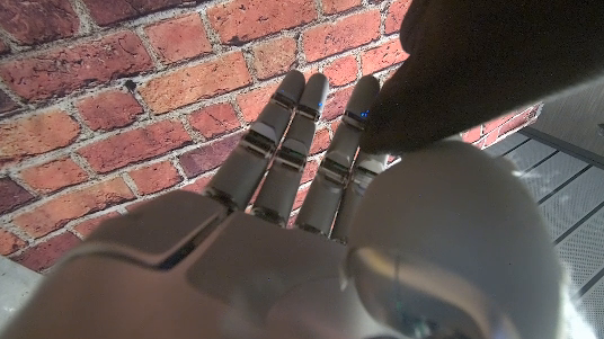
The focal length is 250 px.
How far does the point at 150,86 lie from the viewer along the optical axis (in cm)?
46.8

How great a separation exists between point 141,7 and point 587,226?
214.1 cm

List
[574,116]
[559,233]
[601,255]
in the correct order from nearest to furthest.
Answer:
1. [601,255]
2. [559,233]
3. [574,116]

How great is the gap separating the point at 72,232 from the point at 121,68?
0.35 metres

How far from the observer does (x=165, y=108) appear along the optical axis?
491mm

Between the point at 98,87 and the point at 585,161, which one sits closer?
the point at 98,87

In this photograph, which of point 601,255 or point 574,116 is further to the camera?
point 574,116

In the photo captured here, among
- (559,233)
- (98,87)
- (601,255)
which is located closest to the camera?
(98,87)

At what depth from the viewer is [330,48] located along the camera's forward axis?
20.36 inches

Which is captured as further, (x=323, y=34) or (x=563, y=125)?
(x=563, y=125)

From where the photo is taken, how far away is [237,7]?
441 millimetres

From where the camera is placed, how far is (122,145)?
20.01 inches

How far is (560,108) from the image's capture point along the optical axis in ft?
5.22

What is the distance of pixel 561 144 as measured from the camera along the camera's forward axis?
1673 millimetres

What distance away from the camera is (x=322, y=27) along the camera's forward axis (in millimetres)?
490

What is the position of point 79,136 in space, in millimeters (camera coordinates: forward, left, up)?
(483, 383, 53)

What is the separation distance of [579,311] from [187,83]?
1.77 m

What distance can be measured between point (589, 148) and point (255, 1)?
7.696ft

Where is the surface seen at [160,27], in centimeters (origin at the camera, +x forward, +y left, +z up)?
(42.9, 22.2, 20.9)

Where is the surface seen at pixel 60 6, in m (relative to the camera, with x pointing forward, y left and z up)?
(0.389, 0.331, 0.210)

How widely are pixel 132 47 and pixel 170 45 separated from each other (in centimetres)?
5.5

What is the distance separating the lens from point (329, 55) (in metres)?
0.52

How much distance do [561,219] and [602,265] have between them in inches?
11.23
